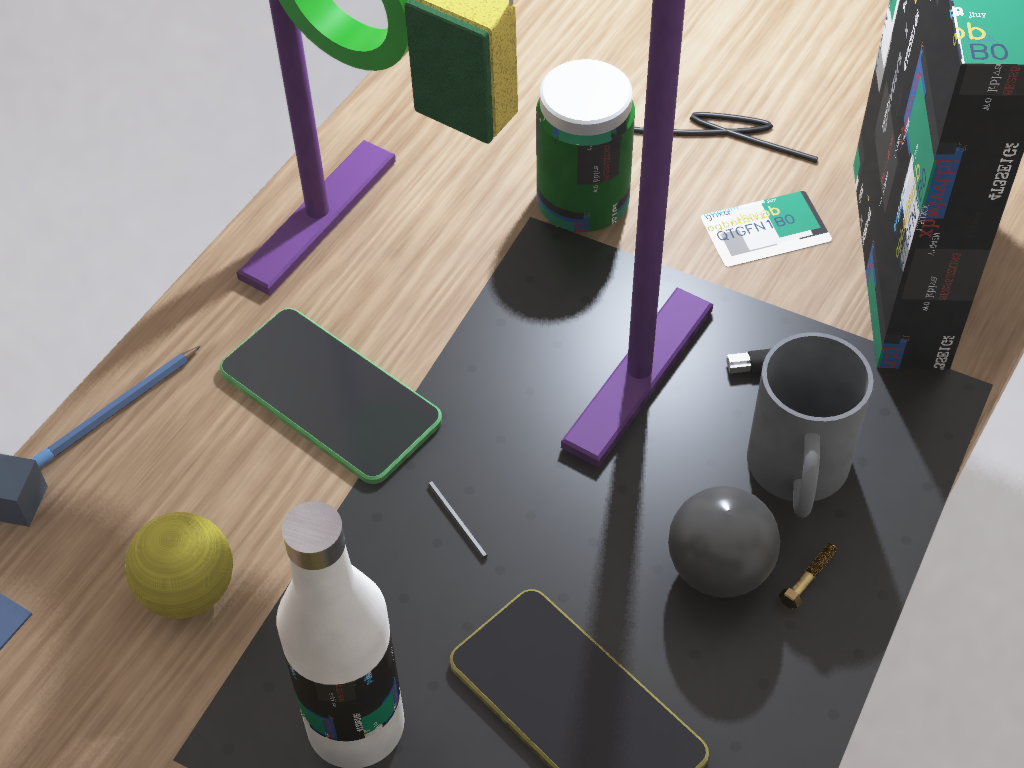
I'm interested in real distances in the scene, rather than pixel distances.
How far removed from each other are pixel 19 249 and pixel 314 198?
1371mm

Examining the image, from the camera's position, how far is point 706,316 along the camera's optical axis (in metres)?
1.167

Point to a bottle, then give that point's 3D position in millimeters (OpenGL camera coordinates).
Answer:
(337, 644), at (-92, -138, -855)

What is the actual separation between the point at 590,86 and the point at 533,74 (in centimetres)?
18.6

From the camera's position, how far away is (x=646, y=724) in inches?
38.56

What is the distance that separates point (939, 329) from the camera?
110.6 centimetres

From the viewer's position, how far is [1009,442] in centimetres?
220.3

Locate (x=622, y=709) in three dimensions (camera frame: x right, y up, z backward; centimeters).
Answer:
(6.7, -19.8, -98.5)

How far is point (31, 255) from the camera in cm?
242.9

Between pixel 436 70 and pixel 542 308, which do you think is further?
pixel 542 308

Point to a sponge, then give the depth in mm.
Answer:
[464, 63], 948 mm

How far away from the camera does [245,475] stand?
1.100 metres

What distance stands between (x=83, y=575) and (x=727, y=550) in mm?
417

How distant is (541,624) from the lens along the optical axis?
1020 millimetres

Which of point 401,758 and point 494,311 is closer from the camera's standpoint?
point 401,758

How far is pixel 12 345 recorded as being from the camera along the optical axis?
2329mm

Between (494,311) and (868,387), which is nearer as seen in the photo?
(868,387)

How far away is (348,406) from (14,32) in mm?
1857

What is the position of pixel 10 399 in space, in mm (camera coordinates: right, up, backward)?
(-703, -22, -2272)
